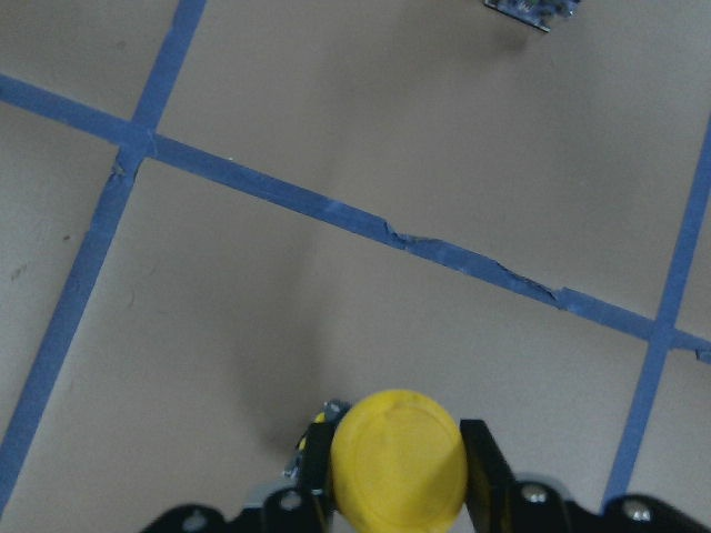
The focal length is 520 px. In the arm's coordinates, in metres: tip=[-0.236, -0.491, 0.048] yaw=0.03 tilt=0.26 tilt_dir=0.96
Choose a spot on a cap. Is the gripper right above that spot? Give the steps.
Cap: at (398, 473)
Spot straight below the gripper: (396, 454)
Error right in the picture ≈ -0.005 m
Error up in the picture ≈ 0.001 m
Picture right, in the arm's axes = (cos(yaw), sin(yaw)) = (cos(0.03), sin(0.03)) = (1.000, 0.030)
Picture up, in the arm's axes = (-sin(yaw), cos(yaw)) = (-0.030, 1.000)
Move = error right · picture right + error up · picture up = -0.005 · (1.000, 0.030) + 0.001 · (-0.030, 1.000) = (-0.005, 0.001) m
Goal = tip + move = (-0.236, -0.491) + (-0.005, 0.001) = (-0.241, -0.490) m
Length of the move = √((-0.005)² + 0.001²) = 0.005 m
Lined up (within 0.02 m)? 0.005 < 0.02, so yes
